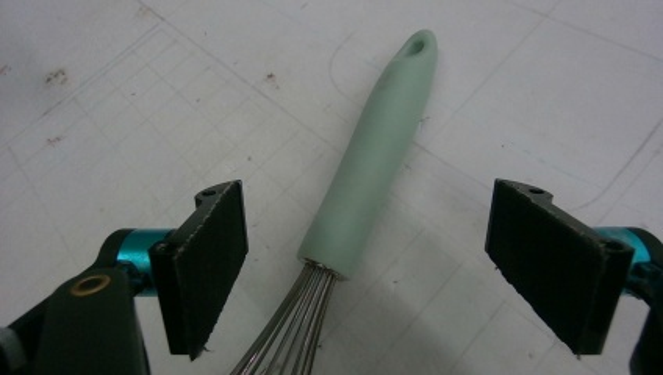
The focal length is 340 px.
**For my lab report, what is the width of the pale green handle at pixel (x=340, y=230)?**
about 0.022 meters

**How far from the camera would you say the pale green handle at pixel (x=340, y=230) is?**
about 0.122 meters

